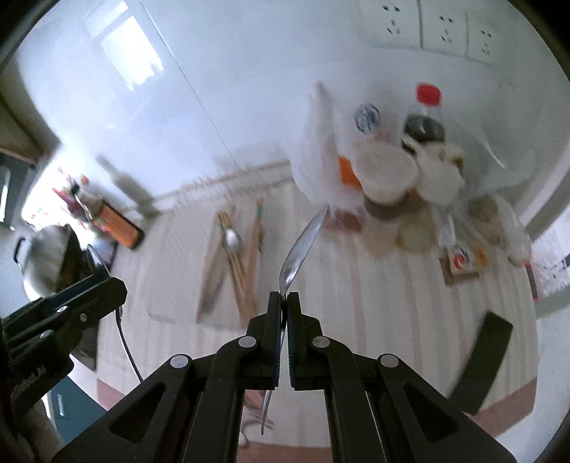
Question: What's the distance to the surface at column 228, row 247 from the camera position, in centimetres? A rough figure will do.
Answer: About 40 cm

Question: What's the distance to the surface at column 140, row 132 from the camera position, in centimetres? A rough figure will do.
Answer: About 31 cm

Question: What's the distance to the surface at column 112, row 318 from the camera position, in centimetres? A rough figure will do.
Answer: About 40 cm

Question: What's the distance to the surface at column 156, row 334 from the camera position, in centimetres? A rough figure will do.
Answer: About 36 cm

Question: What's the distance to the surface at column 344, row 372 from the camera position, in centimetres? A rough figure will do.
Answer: About 6 cm

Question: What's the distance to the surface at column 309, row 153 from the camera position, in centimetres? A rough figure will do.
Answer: About 29 cm

